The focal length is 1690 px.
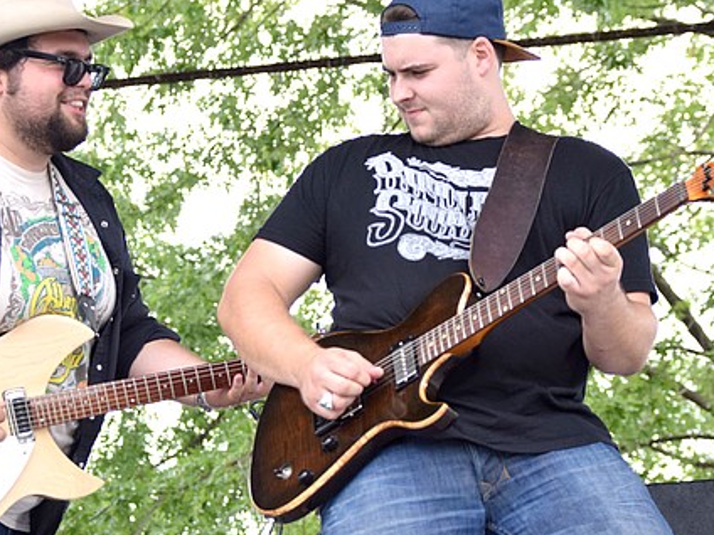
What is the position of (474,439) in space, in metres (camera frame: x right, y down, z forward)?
(0.24, 0.36, 3.53)

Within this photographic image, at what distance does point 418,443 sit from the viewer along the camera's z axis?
3.60 meters

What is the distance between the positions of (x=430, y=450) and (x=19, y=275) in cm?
114

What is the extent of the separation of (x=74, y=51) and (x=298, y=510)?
1409 millimetres

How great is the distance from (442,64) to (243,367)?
0.95 m

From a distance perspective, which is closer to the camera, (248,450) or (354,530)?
(354,530)

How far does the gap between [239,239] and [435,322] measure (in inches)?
295

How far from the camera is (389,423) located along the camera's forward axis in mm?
3525

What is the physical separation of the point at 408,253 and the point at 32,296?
3.17 ft

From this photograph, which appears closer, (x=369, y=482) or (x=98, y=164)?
(x=369, y=482)

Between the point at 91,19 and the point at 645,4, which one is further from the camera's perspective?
the point at 645,4

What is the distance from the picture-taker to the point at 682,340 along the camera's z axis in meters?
11.2

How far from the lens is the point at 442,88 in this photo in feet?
12.7

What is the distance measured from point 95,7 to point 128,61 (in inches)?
42.6

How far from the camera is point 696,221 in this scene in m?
11.0

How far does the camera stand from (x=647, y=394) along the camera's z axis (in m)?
10.4

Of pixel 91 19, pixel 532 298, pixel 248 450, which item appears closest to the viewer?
pixel 532 298

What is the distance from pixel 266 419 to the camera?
3853 millimetres

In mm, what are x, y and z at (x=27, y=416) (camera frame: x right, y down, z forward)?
(-798, 362, 4065)

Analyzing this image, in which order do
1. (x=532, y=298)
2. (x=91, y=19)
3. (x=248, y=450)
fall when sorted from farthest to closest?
(x=248, y=450) → (x=91, y=19) → (x=532, y=298)

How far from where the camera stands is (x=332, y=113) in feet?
36.9

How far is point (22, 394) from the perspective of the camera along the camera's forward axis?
13.3ft

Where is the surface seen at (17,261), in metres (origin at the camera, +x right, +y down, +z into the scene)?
(-0.82, -0.01, 4.04)
